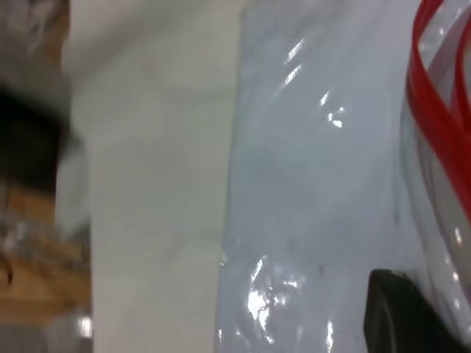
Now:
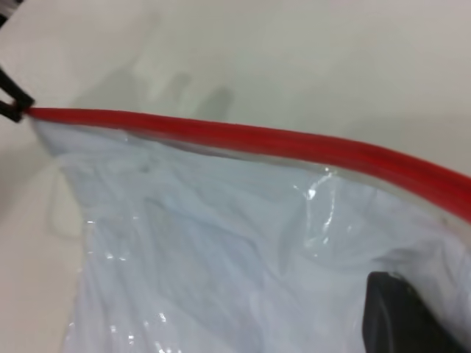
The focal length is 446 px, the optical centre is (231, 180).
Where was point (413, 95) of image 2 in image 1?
out of view
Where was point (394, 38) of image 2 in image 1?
out of view
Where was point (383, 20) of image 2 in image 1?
out of view
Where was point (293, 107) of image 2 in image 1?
out of view
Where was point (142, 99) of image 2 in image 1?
out of view
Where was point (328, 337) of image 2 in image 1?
out of view
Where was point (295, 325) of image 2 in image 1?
out of view
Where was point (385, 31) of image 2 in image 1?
out of view
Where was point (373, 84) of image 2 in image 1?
out of view
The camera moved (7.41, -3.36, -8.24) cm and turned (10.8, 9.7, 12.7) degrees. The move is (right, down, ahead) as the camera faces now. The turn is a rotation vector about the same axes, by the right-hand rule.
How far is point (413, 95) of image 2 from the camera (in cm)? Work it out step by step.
Match in image 1: out of view, so can't triangulate
Depth ≈ 27.1 cm
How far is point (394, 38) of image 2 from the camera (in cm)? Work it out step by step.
Match in image 1: out of view, so can't triangulate
Depth ≈ 29.4 cm
